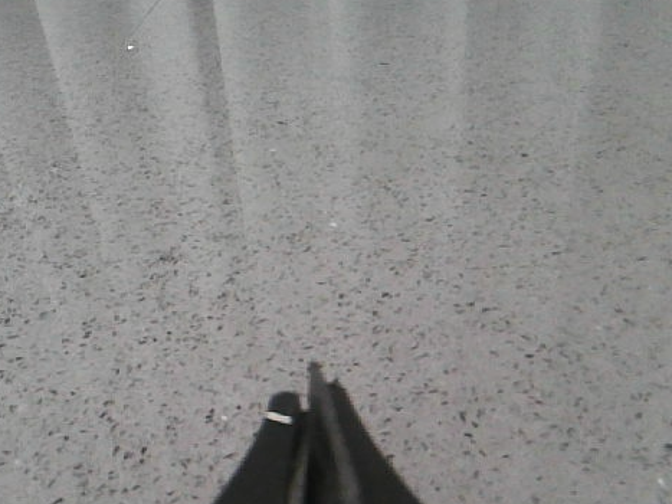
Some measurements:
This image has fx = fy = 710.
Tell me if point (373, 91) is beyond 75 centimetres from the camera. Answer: No.
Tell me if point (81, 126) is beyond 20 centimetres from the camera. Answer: Yes.
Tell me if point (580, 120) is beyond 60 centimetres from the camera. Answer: No.
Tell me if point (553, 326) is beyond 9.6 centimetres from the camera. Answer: Yes.
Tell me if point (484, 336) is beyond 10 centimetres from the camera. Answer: Yes.
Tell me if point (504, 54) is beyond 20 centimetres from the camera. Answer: Yes.
